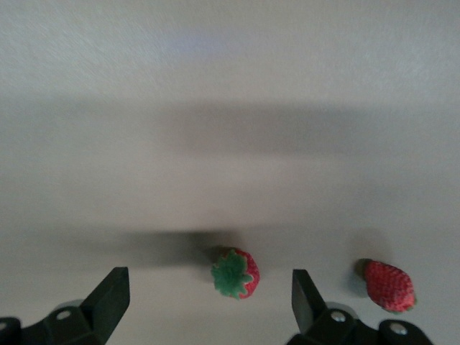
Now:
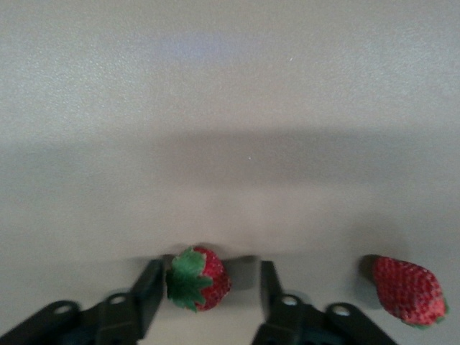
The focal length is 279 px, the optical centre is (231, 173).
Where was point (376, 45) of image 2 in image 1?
[390, 105]
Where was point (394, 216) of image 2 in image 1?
[385, 231]
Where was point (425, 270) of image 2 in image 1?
[403, 273]
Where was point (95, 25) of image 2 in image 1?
[172, 72]
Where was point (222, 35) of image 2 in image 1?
[274, 89]
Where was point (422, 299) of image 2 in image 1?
[400, 294]
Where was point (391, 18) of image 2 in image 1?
[404, 85]
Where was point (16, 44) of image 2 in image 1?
[105, 83]
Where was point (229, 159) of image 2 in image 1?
[268, 184]
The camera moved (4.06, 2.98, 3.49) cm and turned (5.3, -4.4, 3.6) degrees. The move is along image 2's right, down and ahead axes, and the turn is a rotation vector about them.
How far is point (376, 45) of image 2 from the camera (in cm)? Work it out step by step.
In image 1: (390, 105)
Lens distortion: small
With the camera's turn undone = (390, 105) rotated by (-5.3, 4.4, -3.6) degrees = (412, 119)
Disparity in y = 119 - 45 = 74 px
Pixels from centre = 119 - 173 = -54 px
Depth = (focal length * move down - pixels from centre * move ahead) / disparity = (279 * 2.98 - (-54) * 3.49) / 74 = (831.42 - (-188.46)) / 74 = 1019.88 / 74 = 13.8 cm
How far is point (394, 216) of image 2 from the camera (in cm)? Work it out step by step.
In image 1: (385, 231)
Lens distortion: small
With the camera's turn undone = (385, 231) rotated by (-5.3, 4.4, -3.6) degrees = (423, 251)
Disparity in y = 251 - 216 = 35 px
Pixels from centre = 251 - 173 = 78 px
Depth = (focal length * move down - pixels from centre * move ahead) / disparity = (279 * 2.98 - 78 * 3.49) / 35 = (831.42 - 272.22) / 35 = 559.2 / 35 = 16.0 cm
